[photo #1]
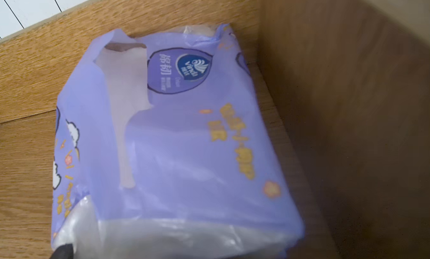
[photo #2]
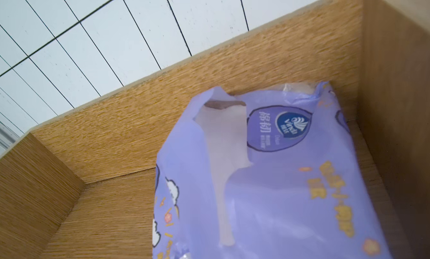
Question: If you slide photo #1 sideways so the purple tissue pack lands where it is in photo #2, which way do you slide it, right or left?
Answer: right

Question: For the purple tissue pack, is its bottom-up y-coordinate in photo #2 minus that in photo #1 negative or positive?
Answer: negative

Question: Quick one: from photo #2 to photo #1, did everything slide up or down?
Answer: up

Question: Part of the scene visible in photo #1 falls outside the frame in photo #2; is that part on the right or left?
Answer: right

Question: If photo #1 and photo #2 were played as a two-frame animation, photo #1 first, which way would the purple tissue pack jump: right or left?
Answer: right

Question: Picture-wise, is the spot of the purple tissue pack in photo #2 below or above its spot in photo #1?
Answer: below

